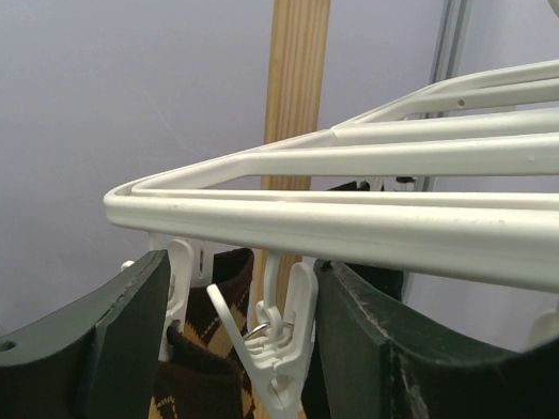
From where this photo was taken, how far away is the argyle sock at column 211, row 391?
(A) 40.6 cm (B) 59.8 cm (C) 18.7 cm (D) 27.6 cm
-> C
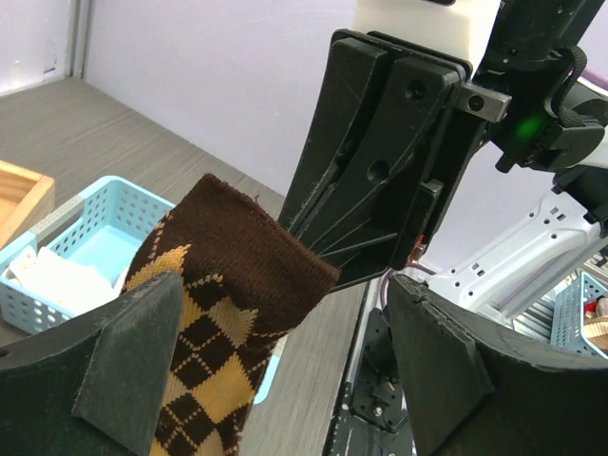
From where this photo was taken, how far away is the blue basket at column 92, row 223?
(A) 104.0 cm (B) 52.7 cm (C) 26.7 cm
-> B
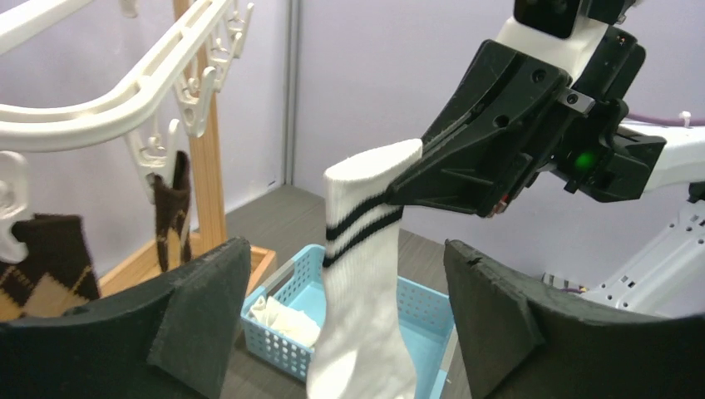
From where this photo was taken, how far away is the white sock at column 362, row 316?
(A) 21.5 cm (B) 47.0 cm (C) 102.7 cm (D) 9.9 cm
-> A
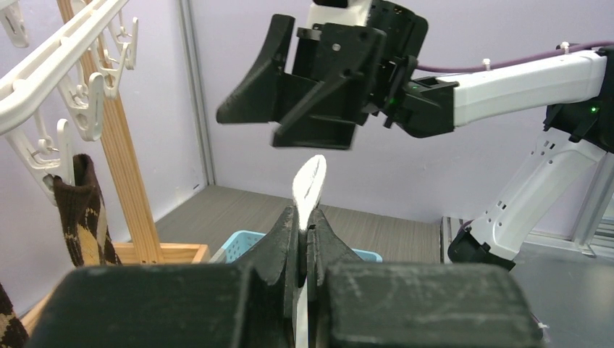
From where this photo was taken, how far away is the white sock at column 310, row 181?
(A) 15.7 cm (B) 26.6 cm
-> A
